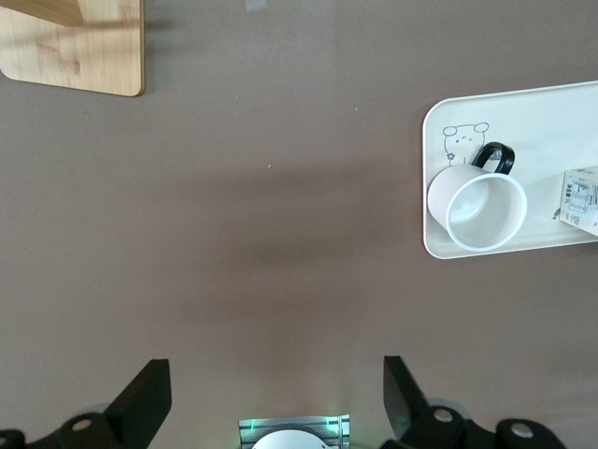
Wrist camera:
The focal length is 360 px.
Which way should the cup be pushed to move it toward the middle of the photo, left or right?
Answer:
left
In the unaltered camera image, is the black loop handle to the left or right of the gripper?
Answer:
right
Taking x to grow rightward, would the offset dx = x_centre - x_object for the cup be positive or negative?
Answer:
negative
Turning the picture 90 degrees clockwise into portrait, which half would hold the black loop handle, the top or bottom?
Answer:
bottom
